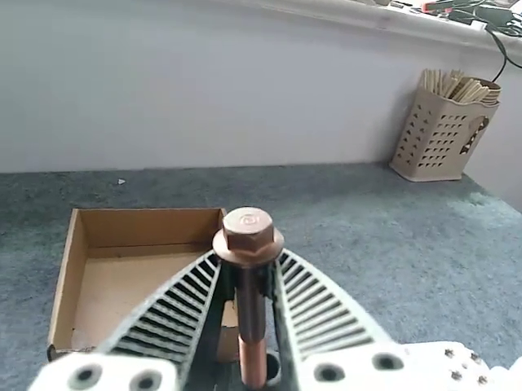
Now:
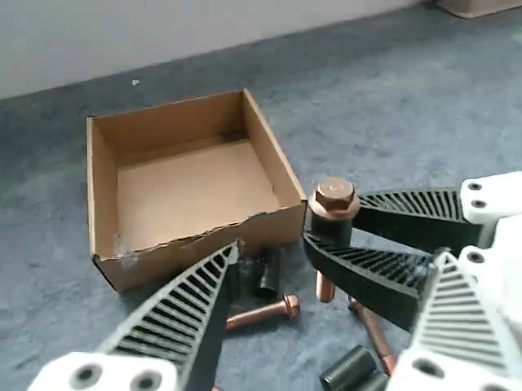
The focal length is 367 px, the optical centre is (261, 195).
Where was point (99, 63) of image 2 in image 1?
[92, 158]
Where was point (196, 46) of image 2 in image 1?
[184, 159]
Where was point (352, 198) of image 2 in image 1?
moved
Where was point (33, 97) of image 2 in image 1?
[21, 176]
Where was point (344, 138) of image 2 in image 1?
hidden
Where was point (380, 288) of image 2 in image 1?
moved
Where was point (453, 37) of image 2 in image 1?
[400, 195]
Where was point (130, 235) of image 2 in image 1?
[84, 330]
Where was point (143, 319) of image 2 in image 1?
on the gripper
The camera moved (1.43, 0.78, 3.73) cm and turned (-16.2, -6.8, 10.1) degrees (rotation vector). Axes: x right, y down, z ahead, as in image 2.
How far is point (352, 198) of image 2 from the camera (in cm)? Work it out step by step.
Same point in image 1: it moved, so can't triangulate
Depth by eye ≈ 14.3 cm
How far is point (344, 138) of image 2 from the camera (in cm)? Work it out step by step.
Same point in image 1: hidden, so can't triangulate
Depth by eye ≈ 37.8 cm
